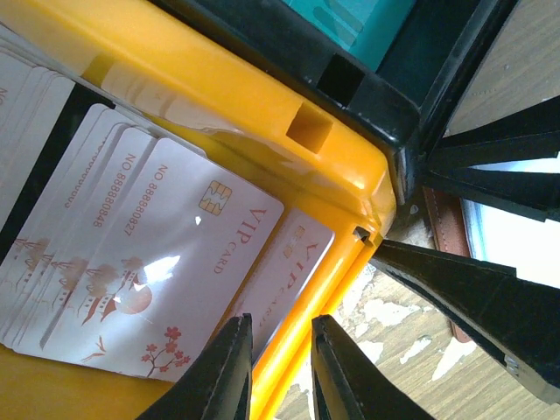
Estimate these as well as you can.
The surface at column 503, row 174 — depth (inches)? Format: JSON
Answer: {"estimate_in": 5.4}
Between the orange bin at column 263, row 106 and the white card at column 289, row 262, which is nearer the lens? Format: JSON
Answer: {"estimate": "orange bin"}
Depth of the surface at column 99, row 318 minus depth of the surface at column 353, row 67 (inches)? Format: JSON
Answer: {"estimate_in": 2.3}
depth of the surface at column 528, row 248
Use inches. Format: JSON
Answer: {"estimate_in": 7.2}
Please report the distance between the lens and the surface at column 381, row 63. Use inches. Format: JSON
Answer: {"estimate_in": 5.2}
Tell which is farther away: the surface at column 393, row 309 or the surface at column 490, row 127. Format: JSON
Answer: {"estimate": "surface at column 393, row 309"}
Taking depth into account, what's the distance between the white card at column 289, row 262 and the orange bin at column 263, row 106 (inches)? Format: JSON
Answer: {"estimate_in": 2.5}
